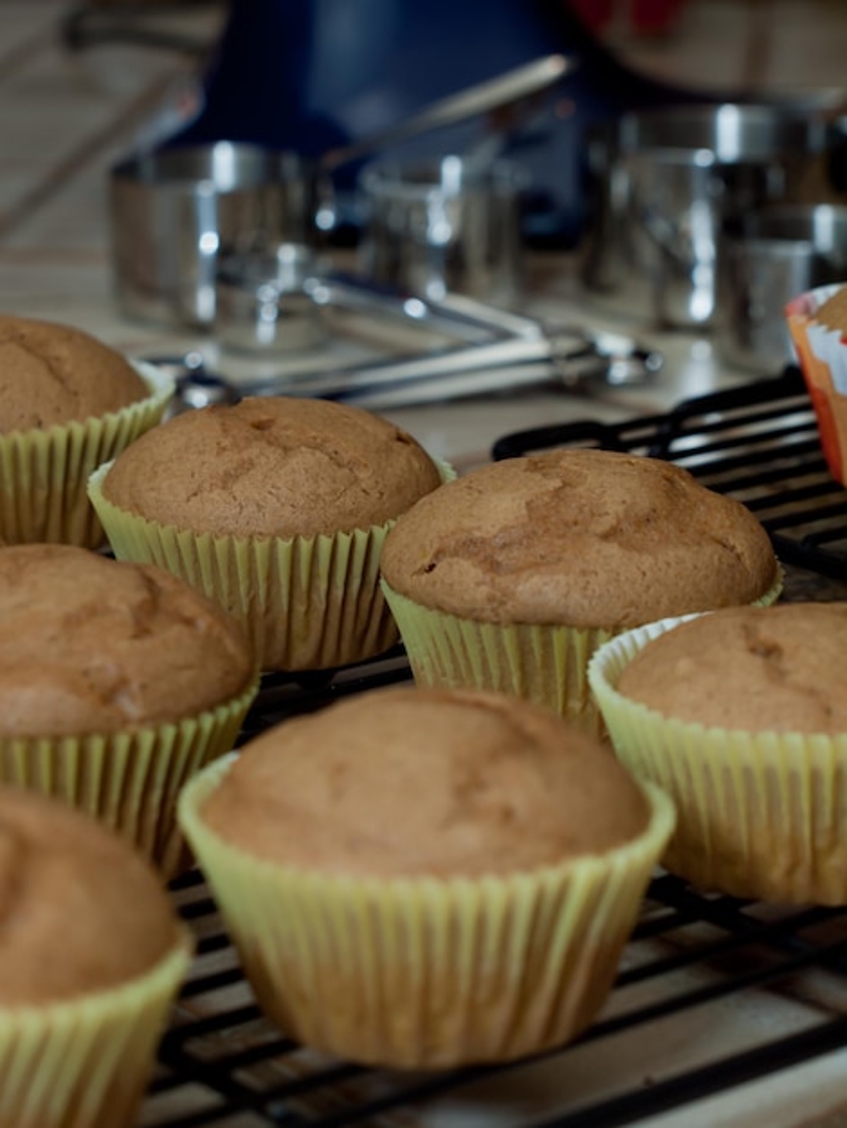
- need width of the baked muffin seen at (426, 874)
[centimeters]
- Roughly 6.5 cm.
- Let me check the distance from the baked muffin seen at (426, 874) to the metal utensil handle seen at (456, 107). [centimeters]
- Roughly 58.8 cm.
